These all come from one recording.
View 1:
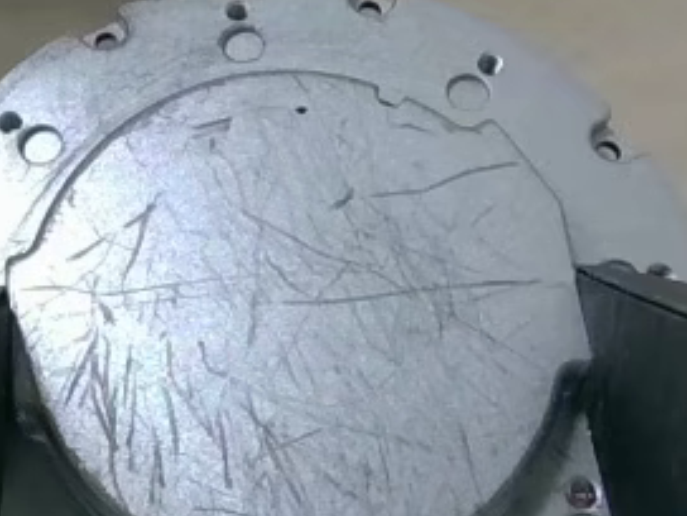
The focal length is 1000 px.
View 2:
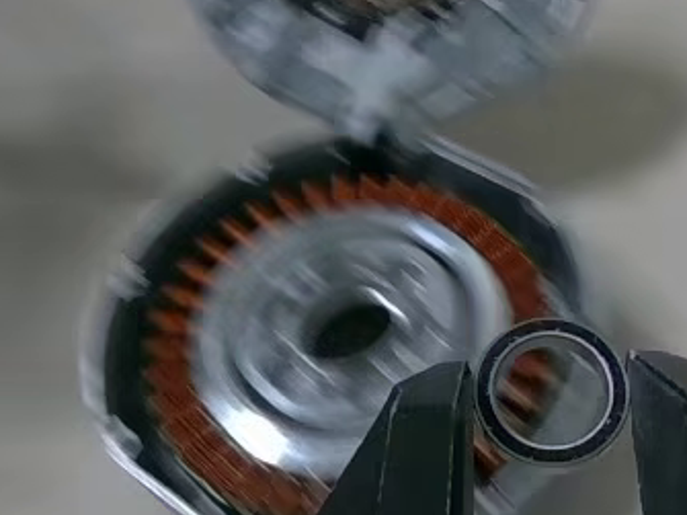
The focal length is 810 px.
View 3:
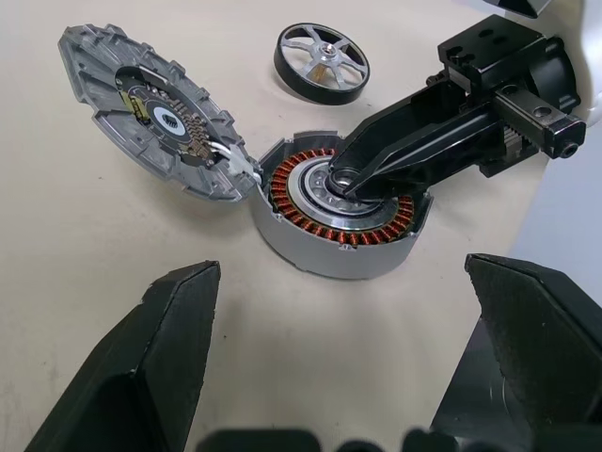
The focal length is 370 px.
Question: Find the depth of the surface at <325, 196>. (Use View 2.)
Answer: About 17.6 cm.

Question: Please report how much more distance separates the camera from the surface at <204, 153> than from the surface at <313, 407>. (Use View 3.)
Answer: It's 2.3 cm deeper.

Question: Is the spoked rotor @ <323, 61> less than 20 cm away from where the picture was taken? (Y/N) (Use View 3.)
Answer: N

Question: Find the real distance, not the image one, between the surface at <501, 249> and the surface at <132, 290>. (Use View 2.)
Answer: I'd say 7.3 cm.

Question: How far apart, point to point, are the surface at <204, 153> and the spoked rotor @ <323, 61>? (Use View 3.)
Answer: It comes to 17.4 cm.

